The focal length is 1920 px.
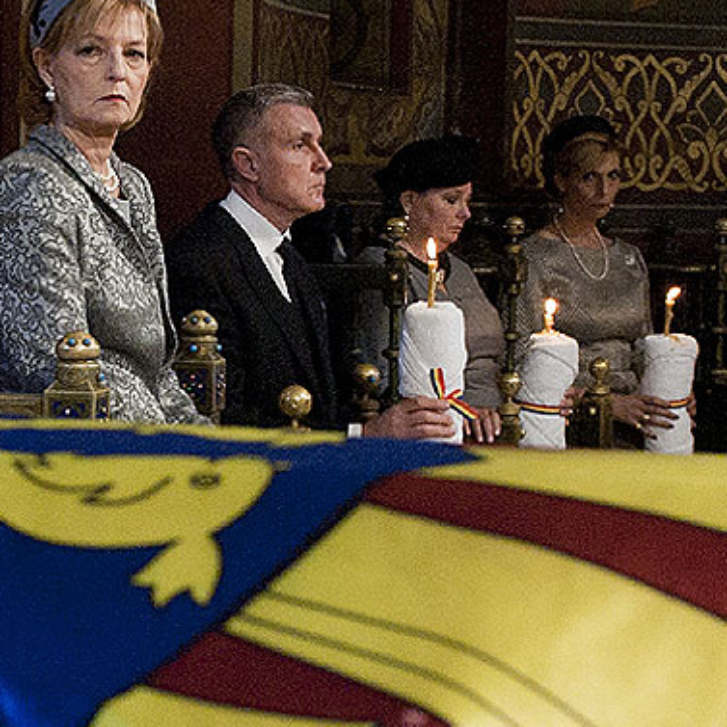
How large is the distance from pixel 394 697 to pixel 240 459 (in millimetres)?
247

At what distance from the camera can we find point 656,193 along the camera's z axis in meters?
6.14

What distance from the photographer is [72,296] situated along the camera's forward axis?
256 cm

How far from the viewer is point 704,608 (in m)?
1.08

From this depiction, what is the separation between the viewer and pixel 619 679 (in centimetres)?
107

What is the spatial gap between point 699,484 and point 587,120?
436 centimetres

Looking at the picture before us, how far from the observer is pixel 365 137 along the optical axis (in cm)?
572

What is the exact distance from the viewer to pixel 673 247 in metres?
6.05

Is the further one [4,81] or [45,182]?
[4,81]

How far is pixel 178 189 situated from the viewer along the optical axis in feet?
14.9

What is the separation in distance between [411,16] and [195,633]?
16.4 feet

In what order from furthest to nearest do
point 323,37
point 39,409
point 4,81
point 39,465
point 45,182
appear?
point 323,37, point 4,81, point 45,182, point 39,409, point 39,465

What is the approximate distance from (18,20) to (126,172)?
166 cm

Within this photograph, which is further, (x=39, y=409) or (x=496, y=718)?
(x=39, y=409)

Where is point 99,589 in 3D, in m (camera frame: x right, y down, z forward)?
(-0.16, 0.13, 1.13)

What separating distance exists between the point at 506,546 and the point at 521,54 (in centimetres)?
511

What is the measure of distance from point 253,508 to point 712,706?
299mm

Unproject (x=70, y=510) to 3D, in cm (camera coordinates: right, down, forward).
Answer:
(-18, 9, 120)

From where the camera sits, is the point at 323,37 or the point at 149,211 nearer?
the point at 149,211

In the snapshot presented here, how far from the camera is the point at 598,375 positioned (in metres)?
3.70

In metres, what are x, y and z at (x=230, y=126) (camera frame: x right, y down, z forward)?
(-0.25, -0.45, 3.61)

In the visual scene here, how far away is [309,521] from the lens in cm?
116

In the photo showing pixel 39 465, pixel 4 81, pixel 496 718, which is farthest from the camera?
pixel 4 81
